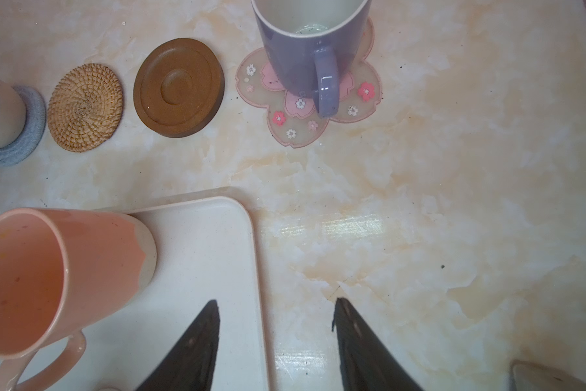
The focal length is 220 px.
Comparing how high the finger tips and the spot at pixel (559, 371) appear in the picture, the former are higher.
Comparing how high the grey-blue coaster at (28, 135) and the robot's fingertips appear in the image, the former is higher.
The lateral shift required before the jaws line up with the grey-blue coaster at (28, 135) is 0.321 m to the left.
